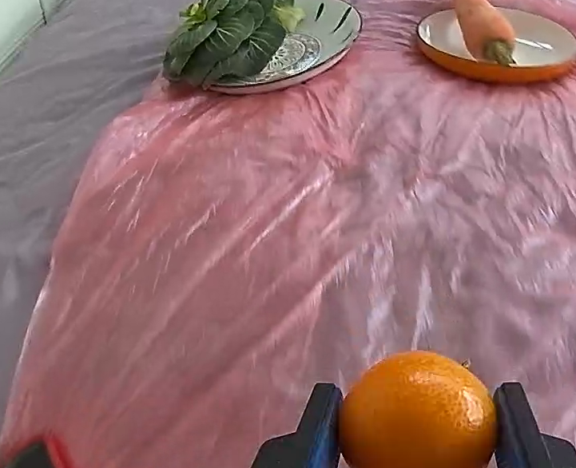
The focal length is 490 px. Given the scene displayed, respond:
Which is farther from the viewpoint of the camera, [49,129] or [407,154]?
[49,129]

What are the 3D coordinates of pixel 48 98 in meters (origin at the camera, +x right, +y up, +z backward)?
(-0.281, 0.153, -0.499)

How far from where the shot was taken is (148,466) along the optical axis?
0.226 m

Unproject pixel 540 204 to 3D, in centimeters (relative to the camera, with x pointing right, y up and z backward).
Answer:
(16.4, 2.1, -29.1)

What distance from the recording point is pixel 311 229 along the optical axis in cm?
30.6

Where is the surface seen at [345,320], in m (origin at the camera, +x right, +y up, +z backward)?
(0.030, -0.046, -0.259)

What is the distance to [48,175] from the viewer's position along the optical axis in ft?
1.304

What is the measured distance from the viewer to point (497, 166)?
1.060 ft

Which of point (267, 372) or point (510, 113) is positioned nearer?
point (267, 372)

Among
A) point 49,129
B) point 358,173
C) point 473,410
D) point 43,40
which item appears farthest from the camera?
point 43,40

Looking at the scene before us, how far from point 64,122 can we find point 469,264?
40.4 cm

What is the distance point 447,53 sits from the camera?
42.1 cm

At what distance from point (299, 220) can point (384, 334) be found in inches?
3.81

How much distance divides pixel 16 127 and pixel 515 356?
1.709 ft

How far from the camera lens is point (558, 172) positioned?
12.10 inches

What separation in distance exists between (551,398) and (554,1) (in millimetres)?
489

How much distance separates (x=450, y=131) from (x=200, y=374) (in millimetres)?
254

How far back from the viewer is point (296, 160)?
35.1cm

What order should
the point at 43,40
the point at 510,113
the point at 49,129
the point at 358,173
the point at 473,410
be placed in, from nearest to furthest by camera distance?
the point at 473,410 < the point at 358,173 < the point at 510,113 < the point at 49,129 < the point at 43,40

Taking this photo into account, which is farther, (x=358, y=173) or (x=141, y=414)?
(x=358, y=173)

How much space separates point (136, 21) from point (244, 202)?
0.418 meters

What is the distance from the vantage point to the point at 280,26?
432mm

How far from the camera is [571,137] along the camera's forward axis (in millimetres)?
327
